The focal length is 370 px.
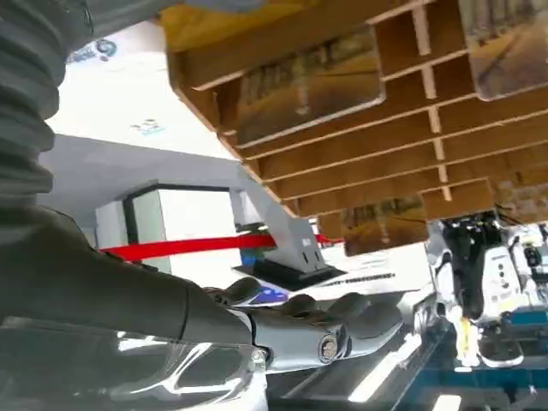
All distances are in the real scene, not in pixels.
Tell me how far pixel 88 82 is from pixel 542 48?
0.779 ft

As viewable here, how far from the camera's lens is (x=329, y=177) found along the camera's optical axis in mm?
226

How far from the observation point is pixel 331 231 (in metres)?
0.275

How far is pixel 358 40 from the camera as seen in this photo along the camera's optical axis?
135mm

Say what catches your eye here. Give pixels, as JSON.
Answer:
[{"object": "card", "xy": [307, 86]}, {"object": "rack", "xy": [342, 168]}]

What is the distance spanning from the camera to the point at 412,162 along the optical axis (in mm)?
208

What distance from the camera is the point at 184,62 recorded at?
17.0 cm

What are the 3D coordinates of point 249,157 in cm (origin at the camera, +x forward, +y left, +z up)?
(20.3, 1.3, 2.6)

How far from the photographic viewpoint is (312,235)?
5.397 ft

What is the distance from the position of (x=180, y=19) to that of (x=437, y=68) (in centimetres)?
11.7

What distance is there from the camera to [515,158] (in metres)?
0.205

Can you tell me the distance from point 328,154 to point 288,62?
6.9 cm

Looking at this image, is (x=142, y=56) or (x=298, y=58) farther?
(x=142, y=56)

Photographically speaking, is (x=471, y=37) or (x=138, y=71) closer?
(x=471, y=37)

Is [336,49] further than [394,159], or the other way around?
[394,159]

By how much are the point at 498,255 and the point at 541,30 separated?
2105 millimetres

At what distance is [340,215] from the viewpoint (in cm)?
26.7

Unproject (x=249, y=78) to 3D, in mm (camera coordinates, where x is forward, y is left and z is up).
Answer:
(156, 10, 53)
